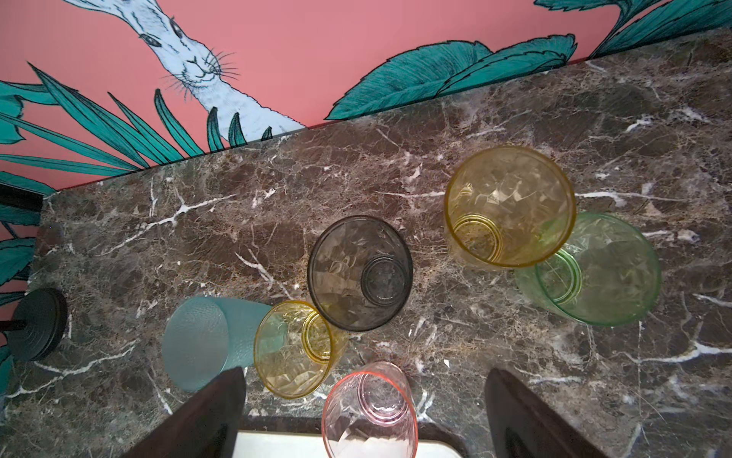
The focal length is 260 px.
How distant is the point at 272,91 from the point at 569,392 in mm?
481

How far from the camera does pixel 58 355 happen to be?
1.418 ft

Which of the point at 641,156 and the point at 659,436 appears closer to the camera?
the point at 659,436

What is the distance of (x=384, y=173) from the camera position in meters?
0.36

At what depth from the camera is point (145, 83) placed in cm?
32.2

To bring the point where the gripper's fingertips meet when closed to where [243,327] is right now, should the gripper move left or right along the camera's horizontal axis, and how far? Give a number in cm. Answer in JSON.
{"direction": "left", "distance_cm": 11.9}

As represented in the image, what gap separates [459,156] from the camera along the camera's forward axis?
33.7cm

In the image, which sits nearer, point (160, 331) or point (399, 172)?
point (399, 172)

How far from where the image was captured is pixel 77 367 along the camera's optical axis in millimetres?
417

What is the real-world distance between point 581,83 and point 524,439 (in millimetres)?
404

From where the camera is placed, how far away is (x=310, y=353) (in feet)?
1.07

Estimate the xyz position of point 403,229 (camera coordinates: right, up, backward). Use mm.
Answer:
(54, 8, -336)

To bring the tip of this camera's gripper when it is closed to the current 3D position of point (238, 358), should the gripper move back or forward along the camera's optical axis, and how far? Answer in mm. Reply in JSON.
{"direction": "forward", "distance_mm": 157}

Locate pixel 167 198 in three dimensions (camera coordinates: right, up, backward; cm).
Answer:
(-33.7, 6.0, -44.2)

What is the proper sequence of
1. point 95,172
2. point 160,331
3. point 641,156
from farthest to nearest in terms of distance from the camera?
point 95,172 > point 160,331 > point 641,156

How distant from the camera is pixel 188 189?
1.427ft

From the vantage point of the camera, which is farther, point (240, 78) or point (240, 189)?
point (240, 189)

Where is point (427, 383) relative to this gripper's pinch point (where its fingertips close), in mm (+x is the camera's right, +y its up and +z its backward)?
(75, -108, -199)

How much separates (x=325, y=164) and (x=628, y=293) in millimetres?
352

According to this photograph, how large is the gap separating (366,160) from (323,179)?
0.07 meters

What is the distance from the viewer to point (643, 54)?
30.7 cm

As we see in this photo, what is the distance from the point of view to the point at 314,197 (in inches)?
14.81

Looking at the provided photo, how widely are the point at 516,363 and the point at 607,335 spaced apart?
0.09 m

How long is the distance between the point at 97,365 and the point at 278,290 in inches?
13.11

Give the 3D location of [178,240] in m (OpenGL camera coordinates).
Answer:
(-0.301, -0.007, -0.420)

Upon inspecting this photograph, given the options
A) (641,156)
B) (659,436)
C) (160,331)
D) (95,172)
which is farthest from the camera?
(95,172)

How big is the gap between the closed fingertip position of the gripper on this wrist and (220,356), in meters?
0.20
